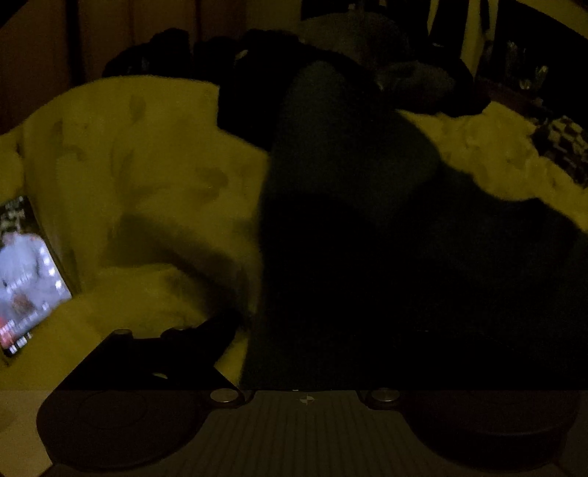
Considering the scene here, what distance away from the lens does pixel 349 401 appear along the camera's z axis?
0.202 ft

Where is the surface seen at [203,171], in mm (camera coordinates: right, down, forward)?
(-63, -50, 164)

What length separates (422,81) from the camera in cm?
47.0

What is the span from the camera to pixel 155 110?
0.649 ft

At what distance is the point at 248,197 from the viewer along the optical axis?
0.542 feet

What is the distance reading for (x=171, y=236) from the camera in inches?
5.04

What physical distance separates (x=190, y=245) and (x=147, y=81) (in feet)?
0.772

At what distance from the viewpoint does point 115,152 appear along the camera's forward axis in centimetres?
16.0

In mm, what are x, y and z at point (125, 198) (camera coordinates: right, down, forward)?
(-104, -30, 137)

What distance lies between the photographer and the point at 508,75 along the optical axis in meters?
1.080

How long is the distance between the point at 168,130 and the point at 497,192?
41.0 centimetres

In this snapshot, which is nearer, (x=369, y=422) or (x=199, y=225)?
(x=369, y=422)

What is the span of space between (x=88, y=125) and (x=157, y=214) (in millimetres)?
140

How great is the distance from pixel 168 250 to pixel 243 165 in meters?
0.083

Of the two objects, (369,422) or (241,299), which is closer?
(369,422)

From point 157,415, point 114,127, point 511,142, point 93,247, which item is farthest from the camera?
point 511,142

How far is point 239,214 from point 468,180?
28.8cm

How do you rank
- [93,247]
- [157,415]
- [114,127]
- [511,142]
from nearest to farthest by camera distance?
[157,415], [93,247], [114,127], [511,142]

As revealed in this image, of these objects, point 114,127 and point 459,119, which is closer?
point 114,127

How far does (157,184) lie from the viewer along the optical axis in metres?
0.144

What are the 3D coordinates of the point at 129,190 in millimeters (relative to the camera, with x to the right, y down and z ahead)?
(-104, -36, 140)

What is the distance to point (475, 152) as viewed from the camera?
0.381m

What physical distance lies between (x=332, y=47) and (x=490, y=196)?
1.389ft
